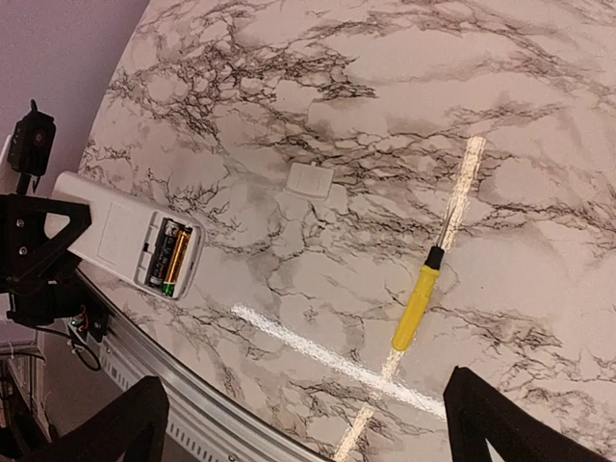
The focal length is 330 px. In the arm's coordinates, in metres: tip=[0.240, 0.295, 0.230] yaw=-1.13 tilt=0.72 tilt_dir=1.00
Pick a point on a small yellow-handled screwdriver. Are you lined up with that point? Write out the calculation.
Small yellow-handled screwdriver: at (430, 269)
Going straight down, the gripper lands at: (401, 312)
Gap right in the image ~ 0.028 m
Gap up in the image ~ 0.038 m
Image right, in the arm's axes = (cos(yaw), sin(yaw)) = (cos(-1.13), sin(-1.13)) = (0.427, -0.904)
Image up, in the arm's axes = (-sin(yaw), cos(yaw)) = (0.904, 0.427)
Move = gap right * image right + gap up * image up = 0.028 * (0.427, -0.904) + 0.038 * (0.904, 0.427) = (0.046, -0.009) m
Target = tip + move = (0.240, 0.295) + (0.046, -0.009) = (0.286, 0.286) m
Distance to move = sqrt(0.046**2 + (-0.009)**2) = 0.047 m
Lined up (within 0.02 m)? 0.047 >= 0.02, so no
